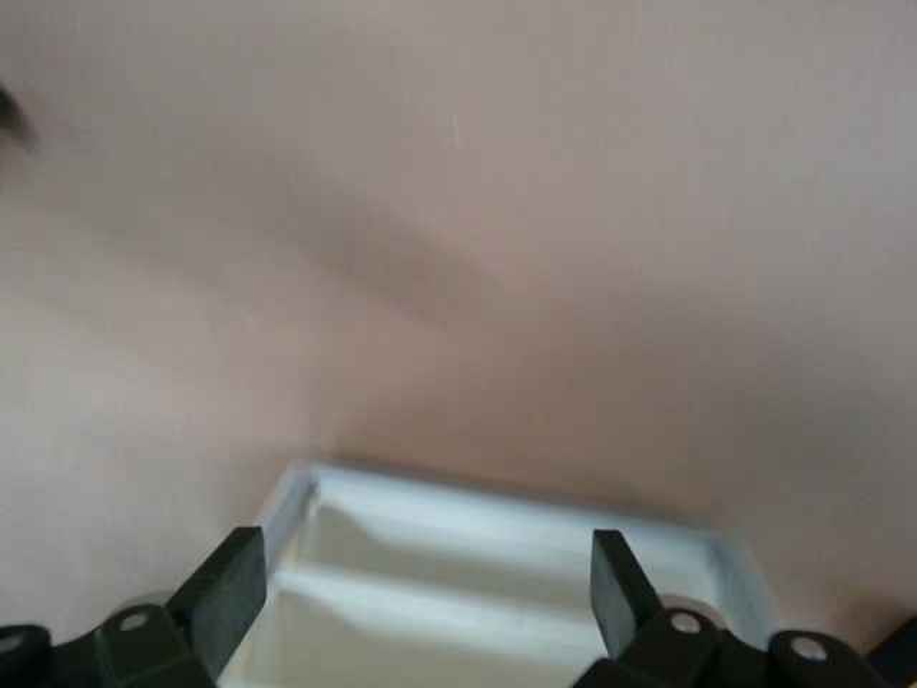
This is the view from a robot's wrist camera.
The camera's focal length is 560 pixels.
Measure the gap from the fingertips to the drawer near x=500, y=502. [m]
Approximately 0.204 metres.
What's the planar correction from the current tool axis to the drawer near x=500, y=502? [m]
Right 0.035 metres and down 0.054 metres.
